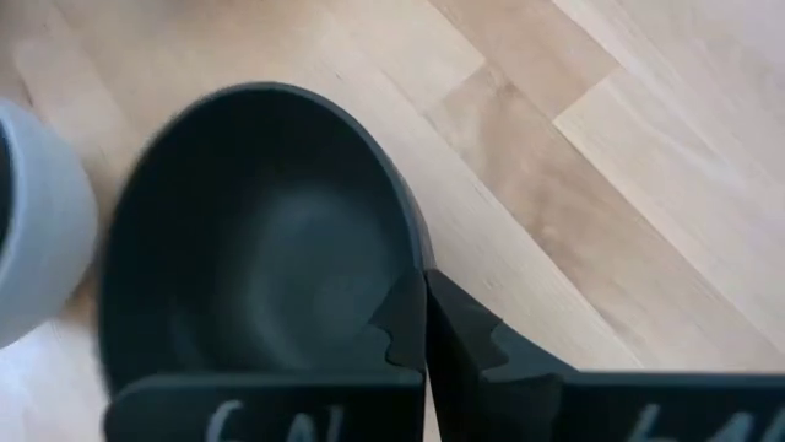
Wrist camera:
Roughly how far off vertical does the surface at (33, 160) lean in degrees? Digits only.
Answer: 11
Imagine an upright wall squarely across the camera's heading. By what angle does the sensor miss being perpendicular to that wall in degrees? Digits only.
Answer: 13
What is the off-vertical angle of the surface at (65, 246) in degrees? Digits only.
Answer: 19
